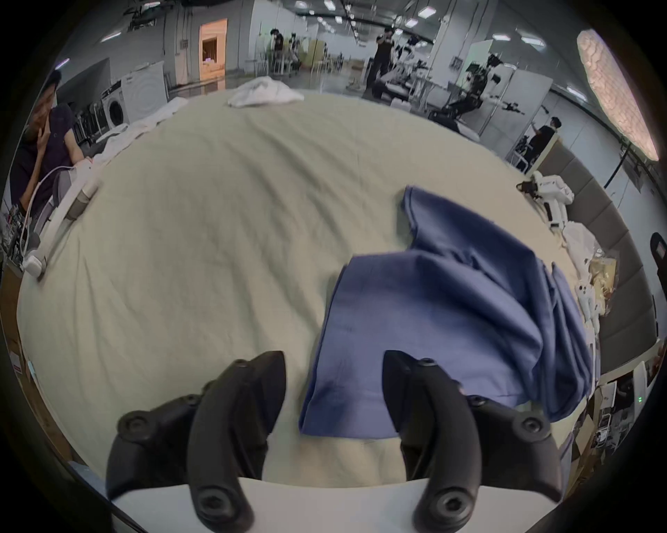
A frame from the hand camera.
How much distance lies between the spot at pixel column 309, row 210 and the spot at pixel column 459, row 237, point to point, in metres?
0.186 m.
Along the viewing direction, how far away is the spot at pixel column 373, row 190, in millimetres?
250 mm.
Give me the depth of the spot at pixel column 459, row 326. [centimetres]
17.1 cm.
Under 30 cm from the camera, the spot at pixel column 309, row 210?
Yes.
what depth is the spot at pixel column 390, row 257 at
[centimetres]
16.9 cm.
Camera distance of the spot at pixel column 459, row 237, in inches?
8.3 in.
